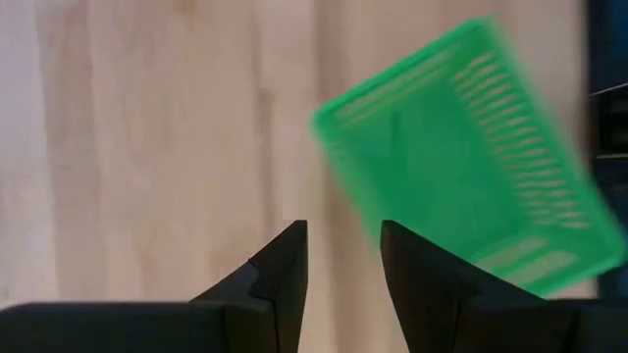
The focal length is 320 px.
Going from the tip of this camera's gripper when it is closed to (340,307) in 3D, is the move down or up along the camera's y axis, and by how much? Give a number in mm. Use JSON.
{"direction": "down", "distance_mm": 77}

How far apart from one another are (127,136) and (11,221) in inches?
5.16

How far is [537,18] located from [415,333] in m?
0.241

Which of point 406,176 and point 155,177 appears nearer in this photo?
point 406,176

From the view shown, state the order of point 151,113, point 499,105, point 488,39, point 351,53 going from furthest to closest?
1. point 151,113
2. point 351,53
3. point 499,105
4. point 488,39

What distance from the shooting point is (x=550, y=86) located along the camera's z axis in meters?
0.217

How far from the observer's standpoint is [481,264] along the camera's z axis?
0.730ft

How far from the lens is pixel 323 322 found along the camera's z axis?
24.0 cm

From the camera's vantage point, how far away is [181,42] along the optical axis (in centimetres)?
24.9

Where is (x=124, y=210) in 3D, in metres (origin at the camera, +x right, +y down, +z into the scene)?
(-0.158, 0.025, 0.258)

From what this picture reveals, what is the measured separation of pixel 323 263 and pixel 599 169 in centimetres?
19.9

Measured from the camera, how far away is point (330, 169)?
9.33 inches

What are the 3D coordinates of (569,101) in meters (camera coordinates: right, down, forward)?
(0.173, -0.054, 0.216)

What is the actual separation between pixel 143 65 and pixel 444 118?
0.236 metres

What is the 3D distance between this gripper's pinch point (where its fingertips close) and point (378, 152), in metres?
0.133

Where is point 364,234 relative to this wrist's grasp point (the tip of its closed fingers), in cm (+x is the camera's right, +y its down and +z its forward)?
(2.5, 2.2, 12.5)

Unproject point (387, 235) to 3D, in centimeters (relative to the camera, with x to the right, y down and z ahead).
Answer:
(2.1, 1.7, 9.5)

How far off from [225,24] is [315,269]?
0.200 metres

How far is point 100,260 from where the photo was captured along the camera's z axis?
0.859 ft

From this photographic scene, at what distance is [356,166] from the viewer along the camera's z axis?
0.235 metres

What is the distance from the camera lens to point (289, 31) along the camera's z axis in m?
0.238

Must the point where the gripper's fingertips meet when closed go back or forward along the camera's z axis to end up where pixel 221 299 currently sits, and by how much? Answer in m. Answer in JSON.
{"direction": "back", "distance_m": 0.053}

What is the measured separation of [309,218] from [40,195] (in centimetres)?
23.2

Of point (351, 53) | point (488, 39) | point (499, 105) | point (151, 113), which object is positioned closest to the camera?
point (488, 39)

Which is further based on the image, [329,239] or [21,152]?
[21,152]

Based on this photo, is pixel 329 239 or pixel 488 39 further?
pixel 329 239

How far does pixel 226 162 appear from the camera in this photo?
24.6cm
